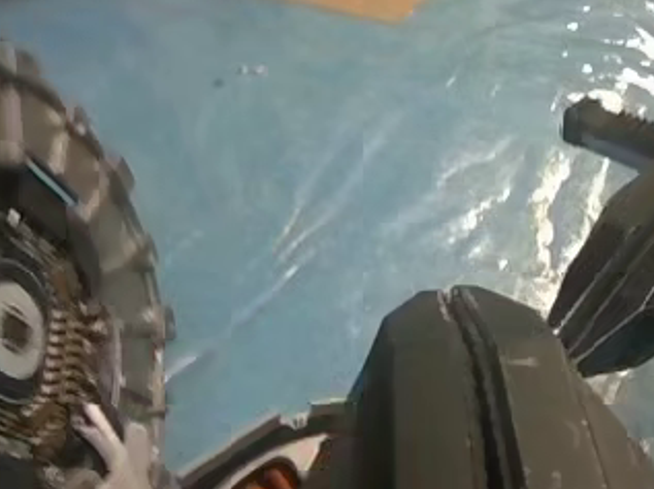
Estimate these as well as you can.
What's the depth of the spot at pixel [533, 227] in this frame?
A: 33.7 centimeters
B: 7.1 centimeters
C: 15.5 centimeters

A: 33.7 centimeters

Out of the spot at pixel [126, 442] and the spot at pixel [258, 242], which is closer in?
A: the spot at pixel [258, 242]
B: the spot at pixel [126, 442]

B: the spot at pixel [126, 442]

What depth would a depth sensor at the camera report for the spot at pixel [58, 403]?
A: 58.8 centimeters
B: 28.7 centimeters
C: 14.0 centimeters
D: 120.3 centimeters

C: 14.0 centimeters

Checking: how far is the spot at pixel [533, 227] from the spot at pixel [15, 294]?
A: 12.0 centimeters
B: 49.8 centimeters
C: 24.4 centimeters

C: 24.4 centimeters

Of the spot at pixel [374, 246] and the spot at pixel [15, 294], which sits deeper in the scene?
A: the spot at pixel [15, 294]
B: the spot at pixel [374, 246]

B: the spot at pixel [374, 246]

Find the distance between the spot at pixel [137, 384] and the camera.
A: 15.9 centimeters
B: 6.7 centimeters
C: 10.3 centimeters

A: 15.9 centimeters

